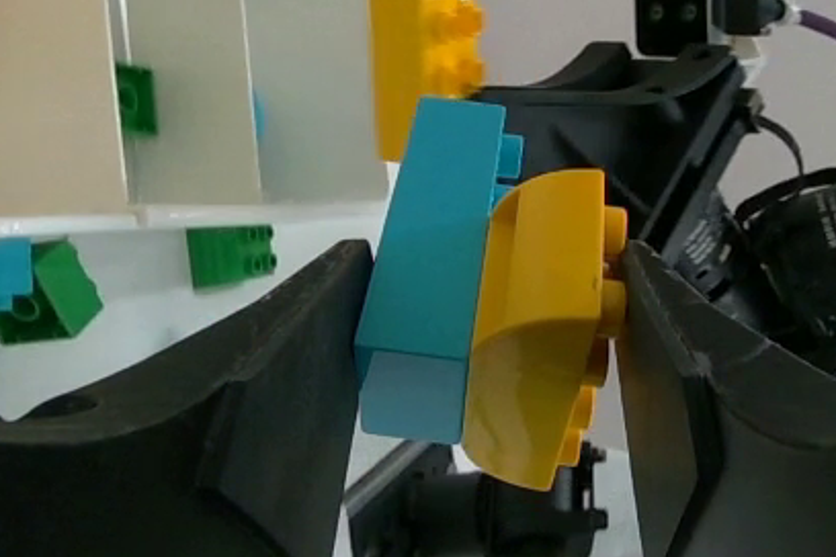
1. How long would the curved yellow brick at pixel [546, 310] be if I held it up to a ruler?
In real life, the curved yellow brick at pixel [546, 310] is about 6.1 cm long.
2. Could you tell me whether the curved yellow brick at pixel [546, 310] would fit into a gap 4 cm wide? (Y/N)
Y
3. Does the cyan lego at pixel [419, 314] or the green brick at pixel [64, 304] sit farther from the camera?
Of the cyan lego at pixel [419, 314] and the green brick at pixel [64, 304], the more remote from the camera is the green brick.
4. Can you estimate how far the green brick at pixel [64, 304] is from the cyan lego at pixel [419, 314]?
Measured in 3D, the distance from the cyan lego at pixel [419, 314] to the green brick at pixel [64, 304] is 21.2 cm.
